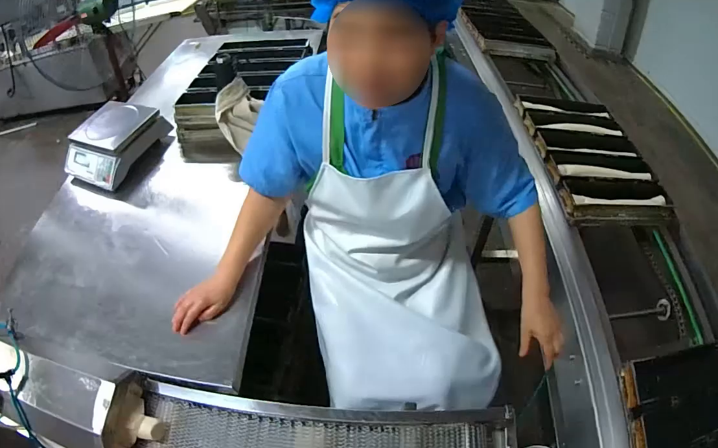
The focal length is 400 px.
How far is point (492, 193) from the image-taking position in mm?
772

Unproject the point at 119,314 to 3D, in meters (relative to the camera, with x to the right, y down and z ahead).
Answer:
(-0.550, 0.218, 0.788)

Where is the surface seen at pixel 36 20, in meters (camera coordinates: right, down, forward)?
(-3.273, -2.026, 2.647)

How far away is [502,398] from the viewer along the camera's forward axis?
73.22 inches

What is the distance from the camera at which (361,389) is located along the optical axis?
2.847 feet

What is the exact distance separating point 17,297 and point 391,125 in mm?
1071

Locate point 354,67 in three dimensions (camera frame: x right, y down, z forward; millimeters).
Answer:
(-5, -212, 511)

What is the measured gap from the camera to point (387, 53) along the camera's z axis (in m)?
0.495

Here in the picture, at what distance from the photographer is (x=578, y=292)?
0.771m

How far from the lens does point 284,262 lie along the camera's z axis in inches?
48.17

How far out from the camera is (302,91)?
0.684 m

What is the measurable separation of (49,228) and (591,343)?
4.908 ft

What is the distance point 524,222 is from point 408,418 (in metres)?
0.454

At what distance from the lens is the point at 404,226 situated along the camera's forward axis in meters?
0.774

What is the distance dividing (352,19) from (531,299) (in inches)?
24.34

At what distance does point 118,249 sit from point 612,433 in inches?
47.09

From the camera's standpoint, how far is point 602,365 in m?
0.648

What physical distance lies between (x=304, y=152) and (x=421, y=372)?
1.821 ft
